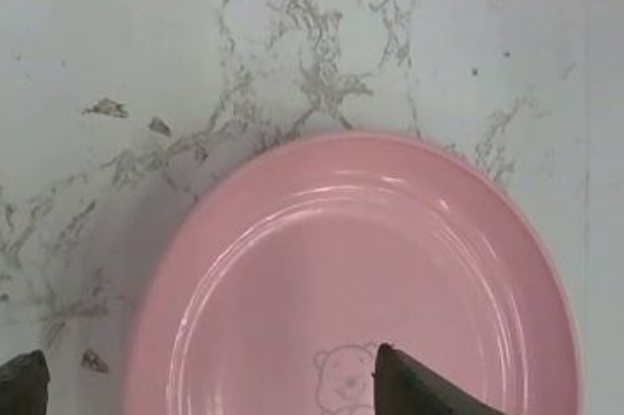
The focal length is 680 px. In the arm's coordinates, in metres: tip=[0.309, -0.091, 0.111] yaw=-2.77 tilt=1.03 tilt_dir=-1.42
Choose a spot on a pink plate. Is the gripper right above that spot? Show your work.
Pink plate: pixel (346, 242)
Where the gripper would land: (131, 367)
Offset right in the picture ≈ 0.095 m
Offset up in the picture ≈ 0.050 m
Picture right, in the arm's axes = (cos(yaw), sin(yaw)) = (cos(-2.77), sin(-2.77)) = (-0.932, -0.363)
Picture up, in the arm's axes = (-sin(yaw), cos(yaw)) = (0.363, -0.932)
Move = offset right * picture right + offset up * picture up = 0.095 * (-0.932, -0.363) + 0.050 * (0.363, -0.932) = (-0.070, -0.081) m
Goal = tip + move = (0.309, -0.091) + (-0.070, -0.081) = (0.239, -0.172) m
Distance to move = sqrt((-0.070)^2 + (-0.081)^2) = 0.107 m
Lined up (within 0.02 m)? 0.107 >= 0.02, so no
